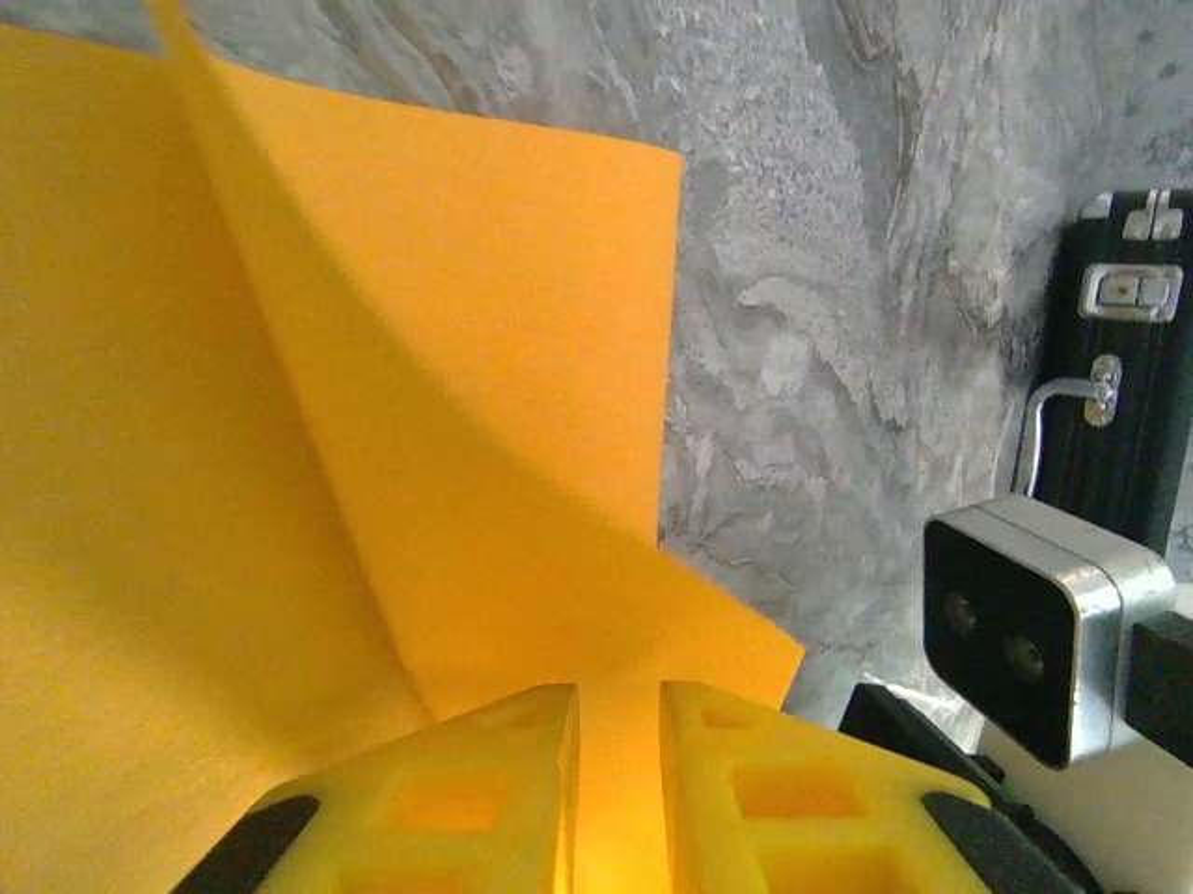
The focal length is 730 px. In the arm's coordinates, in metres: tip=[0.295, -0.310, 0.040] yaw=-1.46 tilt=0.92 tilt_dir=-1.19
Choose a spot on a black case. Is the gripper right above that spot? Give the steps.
Black case: pixel (1111, 475)
Spot straight below the gripper: (486, 662)
Offset right in the picture ≈ 0.378 m
Offset up in the picture ≈ -0.046 m, ignoring height (the point only appears above the landing spot because of the viewpoint)
Picture right, in the arm's axes = (cos(yaw), sin(yaw)) = (cos(-1.46), sin(-1.46)) = (0.111, -0.994)
Picture up, in the arm's axes = (-sin(yaw), cos(yaw)) = (0.994, 0.111)
Move = offset right × picture right + offset up × picture up = 0.378 × (0.111, -0.994) + (-0.046) × (0.994, 0.111) = (-0.004, -0.381) m
Goal = tip + move = (0.295, -0.310) + (-0.004, -0.381) = (0.291, -0.691) m
Length of the move = √((-0.004)² + (-0.381)²) = 0.381 m
Lined up (within 0.02 m)? 0.381 ≥ 0.02, so no
